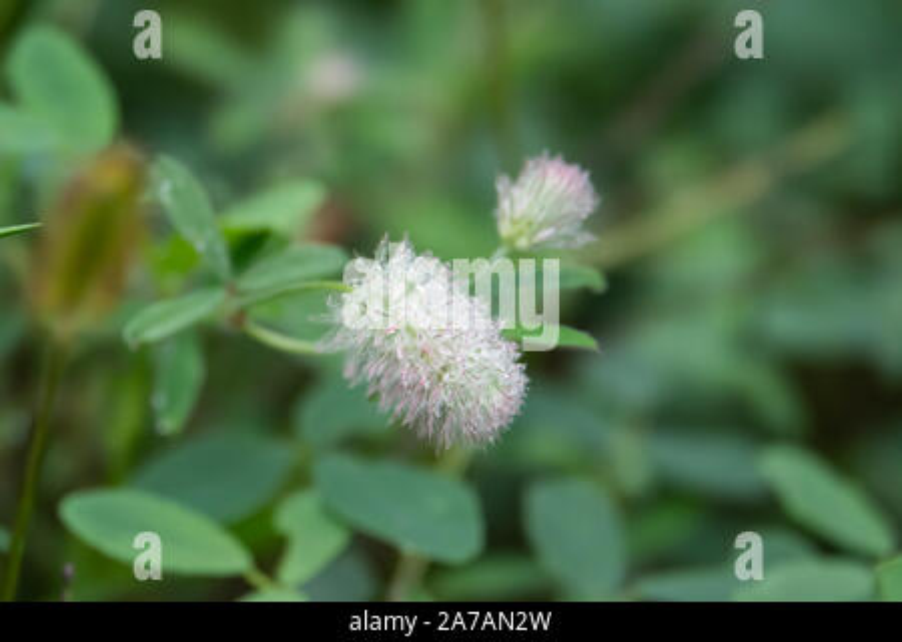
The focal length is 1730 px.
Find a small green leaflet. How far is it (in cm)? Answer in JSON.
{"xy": [157, 518], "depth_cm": 16.0}
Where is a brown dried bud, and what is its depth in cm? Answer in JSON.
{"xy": [89, 241], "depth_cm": 14.5}
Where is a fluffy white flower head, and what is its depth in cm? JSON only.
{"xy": [427, 348], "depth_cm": 13.6}
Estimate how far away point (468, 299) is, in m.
0.138
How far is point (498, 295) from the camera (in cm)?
14.8
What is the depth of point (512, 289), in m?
0.147
